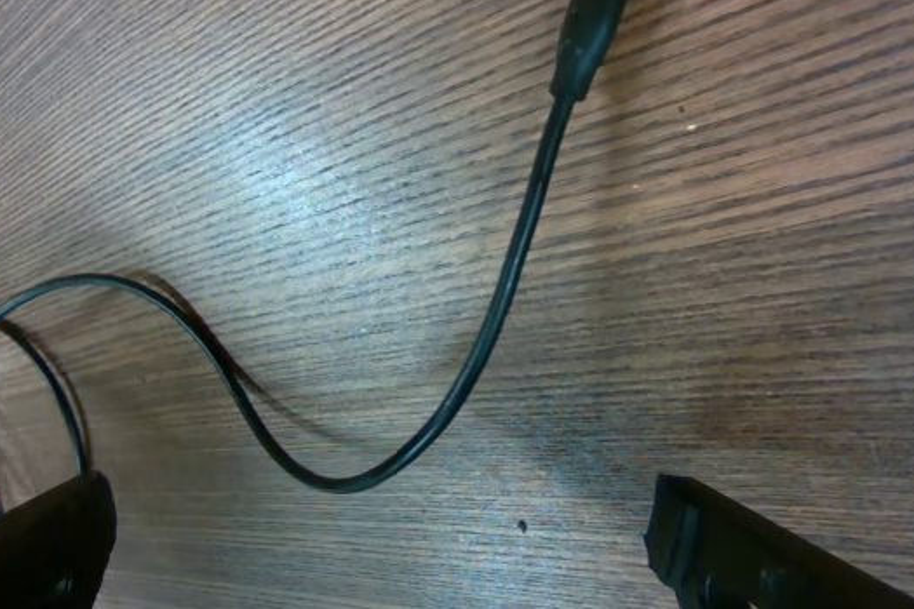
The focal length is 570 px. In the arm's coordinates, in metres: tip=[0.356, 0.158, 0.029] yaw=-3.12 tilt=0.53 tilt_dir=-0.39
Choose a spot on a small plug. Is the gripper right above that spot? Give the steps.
Small plug: at (568, 87)
Where the gripper would land: (474, 411)
Offset right in the image ≈ 0.017 m
Offset up in the image ≈ 0.069 m
Image right, in the arm's axes = (cos(yaw), sin(yaw)) = (cos(-3.12), sin(-3.12)) = (-1.000, -0.022)
Image up, in the arm's axes = (-sin(yaw), cos(yaw)) = (0.022, -1.000)
Move = offset right × image right + offset up × image up = 0.017 × (-1.000, -0.022) + 0.069 × (0.022, -1.000) = (-0.015, -0.069) m
Target = tip + move = (0.356, 0.158) + (-0.015, -0.069) = (0.341, 0.089) m
Length of the move = √((-0.015)² + (-0.069)²) = 0.071 m
Lined up (within 0.02 m)? 0.071 ≥ 0.02, so no
